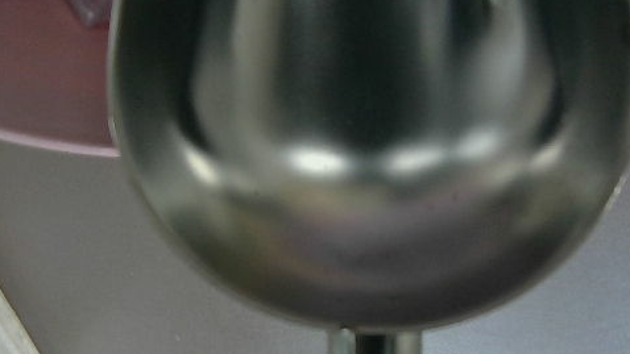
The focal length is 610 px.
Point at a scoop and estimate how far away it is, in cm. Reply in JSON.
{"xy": [372, 100], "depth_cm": 12.9}
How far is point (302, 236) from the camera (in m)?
0.127
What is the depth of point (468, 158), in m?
0.131
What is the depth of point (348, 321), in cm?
11.6
